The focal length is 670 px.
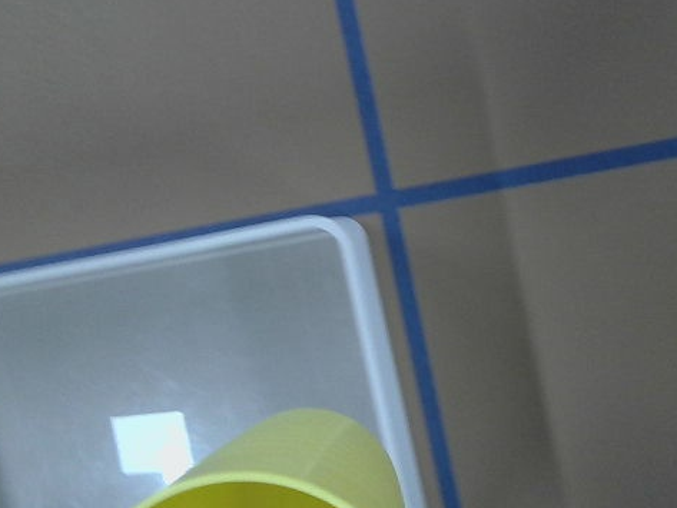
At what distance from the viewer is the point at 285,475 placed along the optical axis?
15.9 cm

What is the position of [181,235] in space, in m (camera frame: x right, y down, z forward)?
(-0.089, -0.011, 0.382)

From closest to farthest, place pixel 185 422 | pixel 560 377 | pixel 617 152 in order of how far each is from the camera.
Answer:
1. pixel 617 152
2. pixel 560 377
3. pixel 185 422

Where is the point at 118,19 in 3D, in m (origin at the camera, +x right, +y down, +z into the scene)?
(-0.121, -0.129, 0.370)

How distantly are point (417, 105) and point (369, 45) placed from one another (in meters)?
0.040

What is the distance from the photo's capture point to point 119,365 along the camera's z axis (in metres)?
0.399

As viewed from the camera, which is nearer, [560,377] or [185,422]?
[560,377]

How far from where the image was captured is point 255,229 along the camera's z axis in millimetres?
372

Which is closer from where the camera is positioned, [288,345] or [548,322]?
[548,322]

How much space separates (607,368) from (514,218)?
0.315ft

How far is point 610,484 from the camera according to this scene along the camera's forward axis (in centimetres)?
36.2

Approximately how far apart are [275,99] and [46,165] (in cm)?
13.9

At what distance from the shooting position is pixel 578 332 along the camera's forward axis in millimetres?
353

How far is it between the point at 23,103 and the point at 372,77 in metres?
0.200

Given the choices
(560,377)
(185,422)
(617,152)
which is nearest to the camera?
(617,152)

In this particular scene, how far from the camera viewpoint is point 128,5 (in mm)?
368

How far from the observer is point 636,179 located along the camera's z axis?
1.106 feet

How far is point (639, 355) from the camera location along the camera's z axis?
13.77 inches

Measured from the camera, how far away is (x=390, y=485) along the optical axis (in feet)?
0.621

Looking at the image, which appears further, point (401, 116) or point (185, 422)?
point (185, 422)

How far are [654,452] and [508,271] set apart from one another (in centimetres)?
12.8

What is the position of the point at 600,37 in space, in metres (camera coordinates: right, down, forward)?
(0.132, -0.109, 0.330)

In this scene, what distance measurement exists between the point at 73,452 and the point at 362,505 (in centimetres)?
31.0
